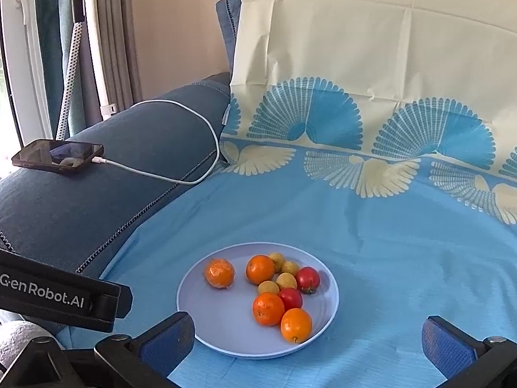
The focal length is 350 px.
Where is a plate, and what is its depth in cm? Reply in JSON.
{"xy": [227, 327], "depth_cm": 39.0}
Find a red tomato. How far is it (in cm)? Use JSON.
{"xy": [289, 295], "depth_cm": 40.6}
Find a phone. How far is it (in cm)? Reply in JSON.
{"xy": [50, 155], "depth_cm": 40.7}
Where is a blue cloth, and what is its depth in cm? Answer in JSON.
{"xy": [407, 257], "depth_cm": 50.6}
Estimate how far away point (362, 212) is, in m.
0.60
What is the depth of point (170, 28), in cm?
90.6
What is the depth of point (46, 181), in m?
0.38
